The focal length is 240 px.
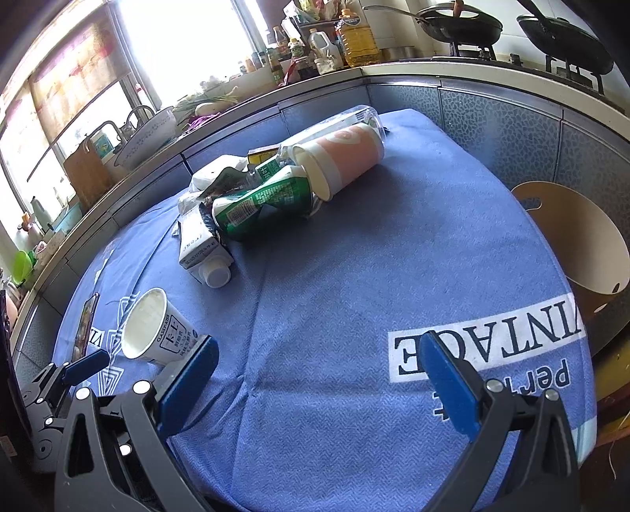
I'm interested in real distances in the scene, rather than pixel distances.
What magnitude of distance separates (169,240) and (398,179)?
0.374m

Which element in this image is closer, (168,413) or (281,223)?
(168,413)

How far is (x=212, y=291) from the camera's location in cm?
24.1

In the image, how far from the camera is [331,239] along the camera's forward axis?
230 mm

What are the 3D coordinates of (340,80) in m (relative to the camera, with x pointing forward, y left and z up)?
(0.711, -0.082, 0.708)

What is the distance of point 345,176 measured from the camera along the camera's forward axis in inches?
8.94

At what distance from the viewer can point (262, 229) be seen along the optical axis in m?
0.243

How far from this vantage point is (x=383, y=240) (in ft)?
0.683

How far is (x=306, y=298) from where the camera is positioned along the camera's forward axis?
195mm

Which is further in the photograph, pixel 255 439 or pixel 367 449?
pixel 255 439

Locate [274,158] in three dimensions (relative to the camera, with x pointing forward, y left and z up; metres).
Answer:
(0.288, 0.057, 0.143)

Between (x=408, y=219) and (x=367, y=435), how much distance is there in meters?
0.180

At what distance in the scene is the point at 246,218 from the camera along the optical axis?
0.221m

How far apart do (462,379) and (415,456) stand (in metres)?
0.071

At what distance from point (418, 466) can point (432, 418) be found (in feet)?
0.102

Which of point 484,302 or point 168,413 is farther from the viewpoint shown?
point 484,302

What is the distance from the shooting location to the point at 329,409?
135mm
